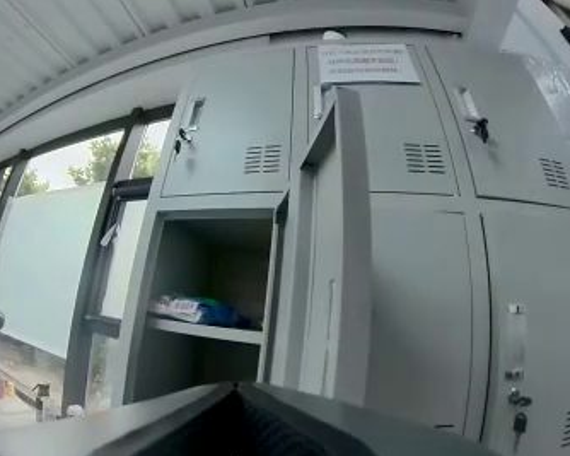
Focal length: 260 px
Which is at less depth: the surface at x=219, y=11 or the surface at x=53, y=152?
surface at x=219, y=11
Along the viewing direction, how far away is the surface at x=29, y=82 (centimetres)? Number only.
152.5
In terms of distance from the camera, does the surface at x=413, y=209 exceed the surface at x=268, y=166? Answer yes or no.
no
